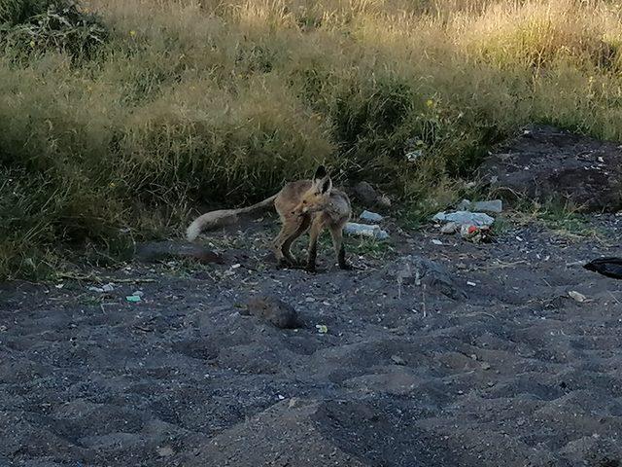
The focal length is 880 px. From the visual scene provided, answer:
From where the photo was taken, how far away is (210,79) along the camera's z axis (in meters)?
8.01

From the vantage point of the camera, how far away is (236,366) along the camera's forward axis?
393 cm

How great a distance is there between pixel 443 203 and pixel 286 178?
1.32 meters

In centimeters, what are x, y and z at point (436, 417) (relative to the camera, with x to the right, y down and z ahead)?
(48, 70, 334)

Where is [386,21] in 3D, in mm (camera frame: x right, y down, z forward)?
(912, -2560, 10672)

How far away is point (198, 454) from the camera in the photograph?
295cm

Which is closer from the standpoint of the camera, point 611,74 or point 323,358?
point 323,358

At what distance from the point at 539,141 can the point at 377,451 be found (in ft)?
19.4

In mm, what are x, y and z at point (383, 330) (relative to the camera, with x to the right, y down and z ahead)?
(372, 496, 4523)

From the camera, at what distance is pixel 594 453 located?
3059mm

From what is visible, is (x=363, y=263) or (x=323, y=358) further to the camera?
(x=363, y=263)

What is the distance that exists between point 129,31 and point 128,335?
5221 millimetres

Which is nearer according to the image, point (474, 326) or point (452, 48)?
point (474, 326)

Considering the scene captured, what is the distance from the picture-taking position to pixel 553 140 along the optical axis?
834 centimetres

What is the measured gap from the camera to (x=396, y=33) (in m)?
9.88

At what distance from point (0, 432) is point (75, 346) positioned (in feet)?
3.18

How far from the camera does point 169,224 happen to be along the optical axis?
6117 millimetres

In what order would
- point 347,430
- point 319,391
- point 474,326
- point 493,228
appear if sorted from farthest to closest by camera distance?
point 493,228 → point 474,326 → point 319,391 → point 347,430

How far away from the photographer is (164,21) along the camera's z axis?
30.7ft

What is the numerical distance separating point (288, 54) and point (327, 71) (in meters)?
0.62

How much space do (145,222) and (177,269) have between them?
66 cm

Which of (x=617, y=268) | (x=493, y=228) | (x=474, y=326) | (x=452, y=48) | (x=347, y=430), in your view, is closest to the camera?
(x=347, y=430)

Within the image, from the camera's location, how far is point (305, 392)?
3566 mm
